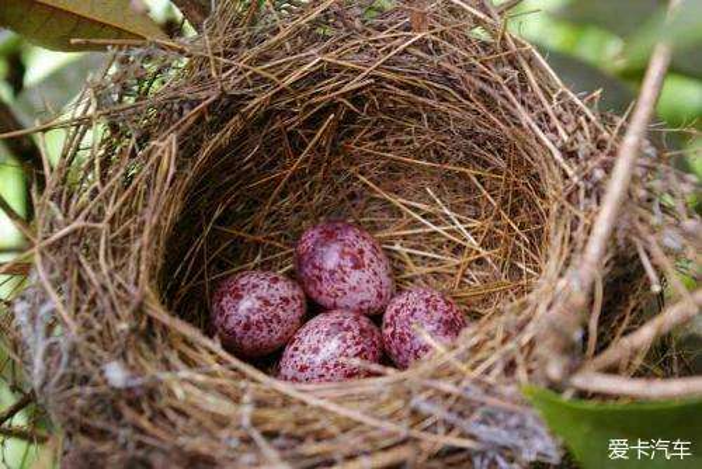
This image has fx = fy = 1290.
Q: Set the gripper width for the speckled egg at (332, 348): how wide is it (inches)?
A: Approx. 0.6 inches
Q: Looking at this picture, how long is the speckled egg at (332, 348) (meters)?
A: Approx. 0.024 meters
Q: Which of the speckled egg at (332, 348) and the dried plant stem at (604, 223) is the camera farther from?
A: The speckled egg
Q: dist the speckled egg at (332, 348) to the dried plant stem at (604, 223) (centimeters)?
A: Approx. 8.0 centimeters
